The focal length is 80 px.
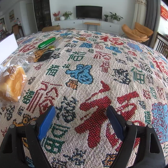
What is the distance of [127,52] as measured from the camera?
243mm

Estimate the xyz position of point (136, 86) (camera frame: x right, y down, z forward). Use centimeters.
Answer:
(11.6, 0.5, 14.7)

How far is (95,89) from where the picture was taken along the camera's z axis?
13.9 cm

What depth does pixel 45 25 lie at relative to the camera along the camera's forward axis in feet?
7.13

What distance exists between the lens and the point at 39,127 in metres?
0.06

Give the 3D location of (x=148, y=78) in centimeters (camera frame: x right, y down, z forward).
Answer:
(16.5, -1.5, 15.5)

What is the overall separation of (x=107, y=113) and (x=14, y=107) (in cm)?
16.7

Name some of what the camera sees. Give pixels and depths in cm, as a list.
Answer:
- dark packet (46, 55): 19.0 cm
- orange lounge chair (136, 32): 132.0 cm
- green packet (46, 42): 25.2 cm
- TV cabinet (88, 25): 197.7 cm

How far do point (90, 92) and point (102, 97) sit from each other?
0.075ft

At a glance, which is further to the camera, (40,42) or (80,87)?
(40,42)

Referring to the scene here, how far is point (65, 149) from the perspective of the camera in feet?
0.25

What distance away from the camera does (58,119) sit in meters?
0.10

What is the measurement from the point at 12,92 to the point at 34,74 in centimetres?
7.7

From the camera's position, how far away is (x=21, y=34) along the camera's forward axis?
7.851 feet

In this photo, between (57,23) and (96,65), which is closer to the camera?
(96,65)

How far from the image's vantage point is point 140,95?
13.2 cm

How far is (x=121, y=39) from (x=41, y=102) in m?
0.45

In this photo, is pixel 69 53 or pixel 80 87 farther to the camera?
pixel 69 53
